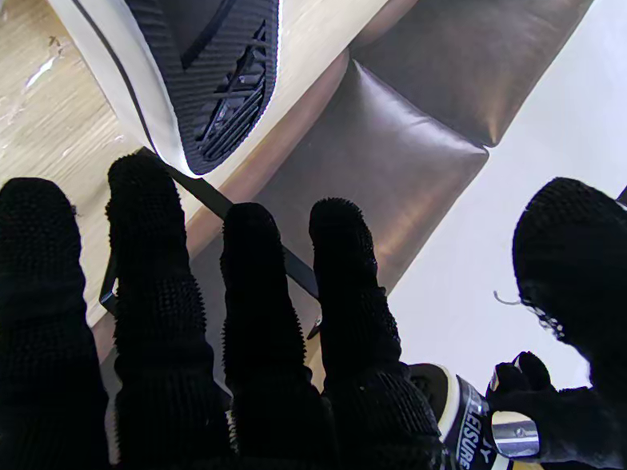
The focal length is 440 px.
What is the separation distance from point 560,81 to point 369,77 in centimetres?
23.3

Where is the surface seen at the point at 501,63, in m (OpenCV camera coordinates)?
(0.227, -0.212, 0.564)

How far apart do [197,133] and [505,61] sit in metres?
0.53

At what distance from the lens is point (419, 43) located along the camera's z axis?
1.824ft

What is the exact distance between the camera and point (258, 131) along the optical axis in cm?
44.3

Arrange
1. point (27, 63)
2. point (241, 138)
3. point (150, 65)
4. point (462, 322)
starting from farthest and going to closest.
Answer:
point (462, 322)
point (241, 138)
point (27, 63)
point (150, 65)

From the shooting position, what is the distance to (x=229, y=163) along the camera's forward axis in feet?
1.43

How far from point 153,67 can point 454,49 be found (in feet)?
1.76

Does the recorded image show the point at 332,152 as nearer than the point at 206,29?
No

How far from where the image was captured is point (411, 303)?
1.626ft

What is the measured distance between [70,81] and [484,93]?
19.90 inches

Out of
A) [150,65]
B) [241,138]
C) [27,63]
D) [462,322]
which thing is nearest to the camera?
[150,65]

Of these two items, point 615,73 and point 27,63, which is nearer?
point 27,63

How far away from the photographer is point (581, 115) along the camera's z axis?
0.56m

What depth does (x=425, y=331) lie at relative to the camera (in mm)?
491

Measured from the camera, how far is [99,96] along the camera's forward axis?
184mm

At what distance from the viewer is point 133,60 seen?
4.05 inches

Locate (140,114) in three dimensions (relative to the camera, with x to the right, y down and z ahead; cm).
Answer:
(-5.6, -3.9, 13.4)

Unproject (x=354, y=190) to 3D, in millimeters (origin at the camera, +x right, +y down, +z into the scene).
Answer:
(45, -51, 509)

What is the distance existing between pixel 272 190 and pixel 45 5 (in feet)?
1.22

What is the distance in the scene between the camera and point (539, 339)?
0.51 metres

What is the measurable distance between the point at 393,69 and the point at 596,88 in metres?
0.25

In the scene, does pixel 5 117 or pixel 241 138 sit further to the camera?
pixel 241 138
